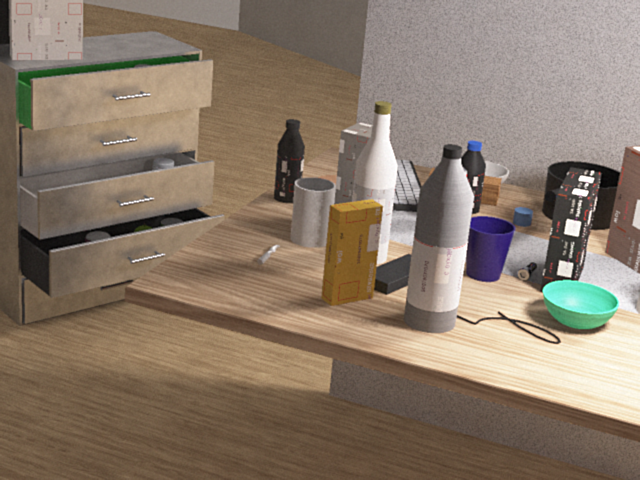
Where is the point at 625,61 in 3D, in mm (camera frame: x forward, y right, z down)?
(2672, 703, -411)

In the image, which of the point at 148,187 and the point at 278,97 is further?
the point at 278,97

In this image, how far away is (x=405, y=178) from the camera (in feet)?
8.489

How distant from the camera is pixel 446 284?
74.64 inches

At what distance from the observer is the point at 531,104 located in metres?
2.790

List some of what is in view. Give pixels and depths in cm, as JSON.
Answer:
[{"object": "bowl", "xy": [580, 301], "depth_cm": 205.4}, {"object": "box", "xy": [571, 226], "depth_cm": 205.6}]

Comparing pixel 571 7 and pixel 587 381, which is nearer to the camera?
pixel 587 381

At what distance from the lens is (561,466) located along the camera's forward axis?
305.0 cm

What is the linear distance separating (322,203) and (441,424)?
3.903 ft

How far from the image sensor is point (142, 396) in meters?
3.198

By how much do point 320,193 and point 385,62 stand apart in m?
0.817

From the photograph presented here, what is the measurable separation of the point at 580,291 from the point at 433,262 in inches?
13.16

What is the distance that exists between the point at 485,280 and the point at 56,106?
158.3 centimetres

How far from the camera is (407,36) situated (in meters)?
2.854

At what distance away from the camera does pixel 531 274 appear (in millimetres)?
2157

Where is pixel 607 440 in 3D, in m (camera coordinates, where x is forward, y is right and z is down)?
(3.002, 0.744, 0.519)

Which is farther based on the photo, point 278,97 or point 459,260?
point 278,97

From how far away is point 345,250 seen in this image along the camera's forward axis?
1.960 meters
